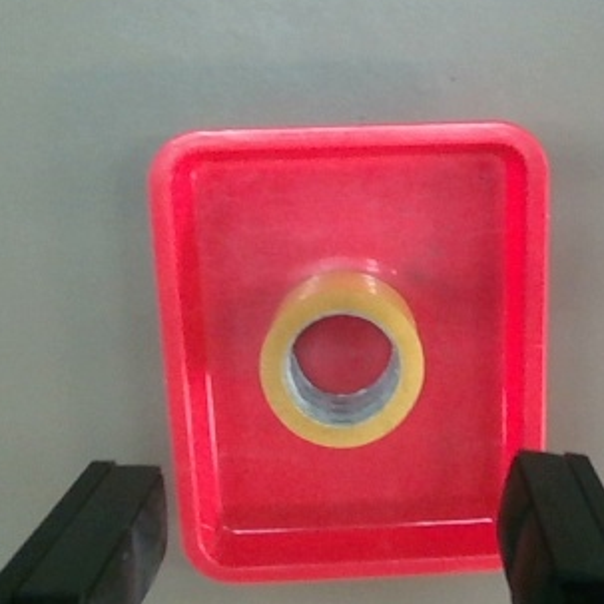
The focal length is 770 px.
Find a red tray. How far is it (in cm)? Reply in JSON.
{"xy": [429, 210], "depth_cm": 54.5}
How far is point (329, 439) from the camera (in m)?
0.525
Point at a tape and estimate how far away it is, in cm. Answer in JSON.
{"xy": [327, 419], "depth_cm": 53.1}
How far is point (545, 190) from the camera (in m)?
0.516
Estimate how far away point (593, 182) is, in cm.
54.6
